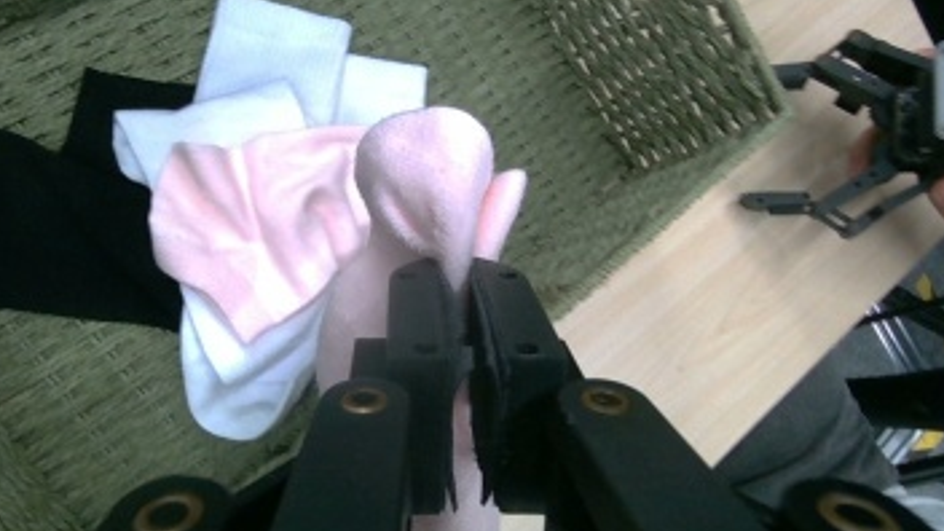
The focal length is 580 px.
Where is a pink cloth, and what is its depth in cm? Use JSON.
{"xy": [256, 218], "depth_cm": 27.2}
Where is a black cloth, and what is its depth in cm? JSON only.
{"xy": [20, 218], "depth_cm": 26.2}
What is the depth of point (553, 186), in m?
0.36
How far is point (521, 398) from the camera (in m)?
0.08
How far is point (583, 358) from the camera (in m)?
0.37
